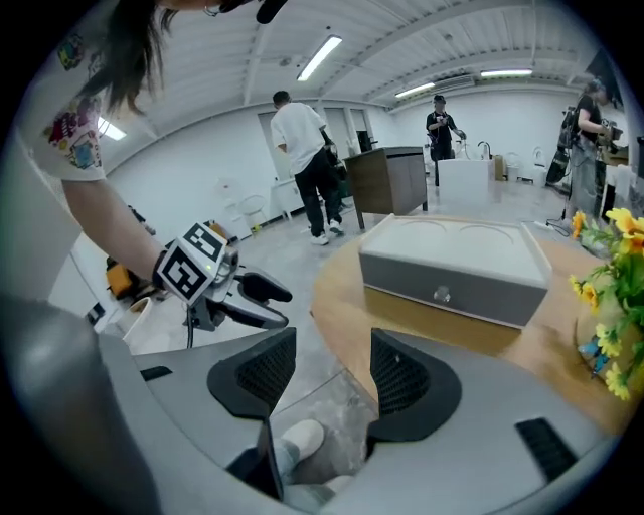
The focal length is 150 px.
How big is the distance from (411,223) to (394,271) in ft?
0.37

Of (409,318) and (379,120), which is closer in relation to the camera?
(409,318)

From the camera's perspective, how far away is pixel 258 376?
66mm

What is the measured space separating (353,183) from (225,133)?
3283 mm

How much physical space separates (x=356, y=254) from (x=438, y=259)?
21.0cm

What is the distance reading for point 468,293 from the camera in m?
0.13

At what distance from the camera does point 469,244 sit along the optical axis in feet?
0.51

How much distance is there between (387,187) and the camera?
1.13m

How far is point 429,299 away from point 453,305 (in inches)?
1.28

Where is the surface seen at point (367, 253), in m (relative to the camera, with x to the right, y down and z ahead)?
(0.055, -0.005, 0.215)

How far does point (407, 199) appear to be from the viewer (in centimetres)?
129.3

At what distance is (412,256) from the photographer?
0.570 ft

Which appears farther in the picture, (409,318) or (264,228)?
(264,228)

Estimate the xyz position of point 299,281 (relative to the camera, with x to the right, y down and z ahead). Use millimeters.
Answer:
(-237, 187, 1162)

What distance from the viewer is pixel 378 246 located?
0.21 metres

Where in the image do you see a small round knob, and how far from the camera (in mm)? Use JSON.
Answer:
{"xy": [441, 294], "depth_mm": 156}

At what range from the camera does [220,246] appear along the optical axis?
0.19 meters

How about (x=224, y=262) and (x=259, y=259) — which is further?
(x=259, y=259)

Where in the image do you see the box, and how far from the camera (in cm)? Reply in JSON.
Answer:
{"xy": [458, 262], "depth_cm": 14.1}
